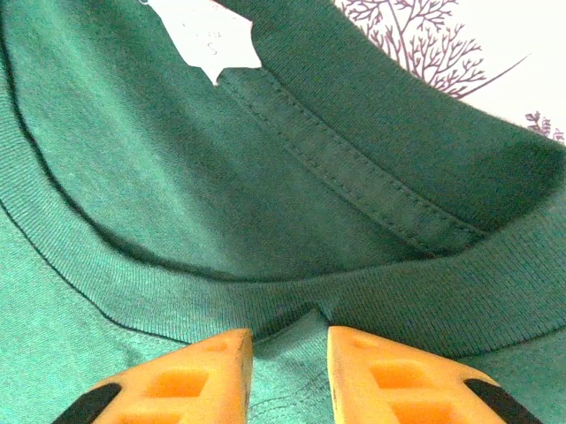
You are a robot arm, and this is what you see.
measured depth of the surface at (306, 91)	8.2 centimeters
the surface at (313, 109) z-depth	8.3 centimeters
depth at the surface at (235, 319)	10.0 centimeters
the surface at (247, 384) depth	8.5 centimeters
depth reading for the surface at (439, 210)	8.1 centimeters
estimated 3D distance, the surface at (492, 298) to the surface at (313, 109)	6.0 centimeters
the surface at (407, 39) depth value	7.4 centimeters
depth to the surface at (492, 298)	7.8 centimeters
